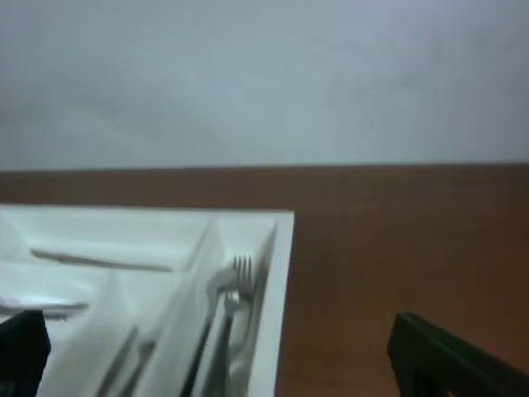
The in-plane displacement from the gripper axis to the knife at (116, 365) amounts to 9.2 centimetres left and 20.5 centimetres down.
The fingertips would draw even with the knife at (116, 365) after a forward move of 16.0 centimetres.
